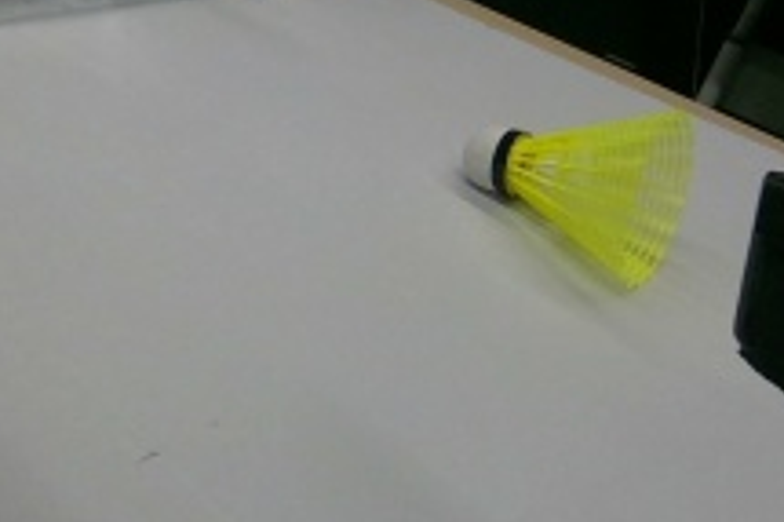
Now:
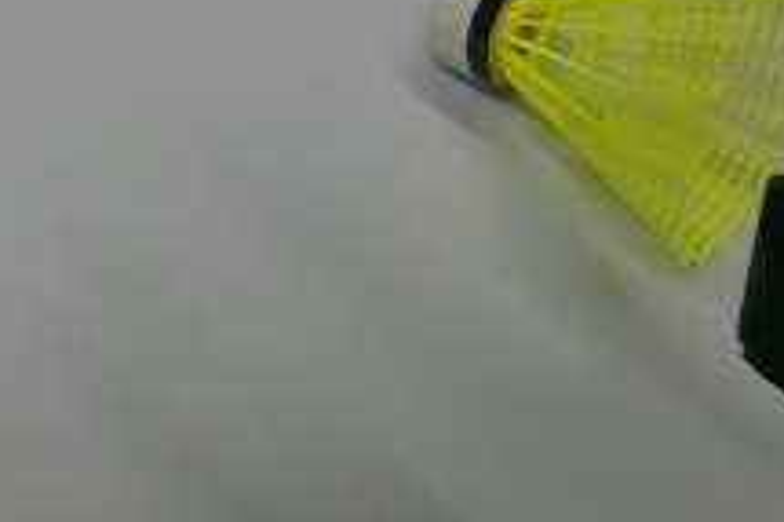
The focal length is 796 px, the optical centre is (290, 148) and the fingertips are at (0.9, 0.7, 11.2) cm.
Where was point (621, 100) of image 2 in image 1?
[582, 203]
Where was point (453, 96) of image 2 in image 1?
[479, 199]
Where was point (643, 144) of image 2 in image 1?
[598, 226]
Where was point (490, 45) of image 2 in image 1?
[506, 168]
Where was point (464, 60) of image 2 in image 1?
[489, 176]
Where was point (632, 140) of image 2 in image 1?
[591, 224]
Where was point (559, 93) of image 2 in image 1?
[546, 197]
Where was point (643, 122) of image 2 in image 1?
[595, 215]
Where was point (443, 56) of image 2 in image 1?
[472, 177]
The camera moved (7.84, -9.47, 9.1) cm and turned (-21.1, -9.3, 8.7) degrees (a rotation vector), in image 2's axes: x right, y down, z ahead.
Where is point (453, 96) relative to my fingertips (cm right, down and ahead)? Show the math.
Same point in image 1: (479, 199)
Lens distortion: small
Corrected for the turn = (479, 199) rotated by (21.1, 9.3, -8.7) degrees = (620, -151)
Parallax in y = -151 − 96 = -247 px
Pixels from centre = -151 − 148 = -299 px
Depth = (focal length × move down − pixels from centre × move ahead) ÷ parallax = (796 × (-9.47) − (-299) × 9.1) ÷ (-247) = (-7538.12 − (-2720.9)) ÷ (-247) = -4817.22 ÷ (-247) = 19.5 cm
Right of the camera = (x − centre x) × depth ÷ focal length = (453 − 290) × 19.5 ÷ 796 = 4.0 cm
Down from the camera = (y − centre y) × depth ÷ focal length = (96 − 148) × 19.5 ÷ 796 = -1.3 cm
From the fingertips = (right, down, depth) − fingertips = (4.0, -1.3, 19.5) − (0.9, 0.7, 11.2) = (3.1, -2.0, 8.3) cm
Would closing now pinch that exact spot? no
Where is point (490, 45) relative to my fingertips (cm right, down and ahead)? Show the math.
Same point in image 1: (506, 168)
Lens distortion: small
Corrected for the turn = (506, 168) rotated by (21.1, 9.3, -8.7) degrees = (651, -194)
Parallax in y = -194 − 45 = -239 px
Pixels from centre = -194 − 148 = -342 px
Depth = (focal length × move down − pixels from centre × move ahead) ÷ parallax = (796 × (-9.47) − (-342) × 9.1) ÷ (-239) = (-7538.12 − (-3112.2)) ÷ (-239) = -4425.92 ÷ (-239) = 18.5 cm
Right of the camera = (x − centre x) × depth ÷ focal length = (490 − 290) × 18.5 ÷ 796 = 4.6 cm
Down from the camera = (y − centre y) × depth ÷ focal length = (45 − 148) × 18.5 ÷ 796 = -2.4 cm
From the fingertips = (right, down, depth) − fingertips = (4.6, -2.4, 18.5) − (0.9, 0.7, 11.2) = (3.7, -3.1, 7.3) cm
Would closing now pinch that exact spot? no
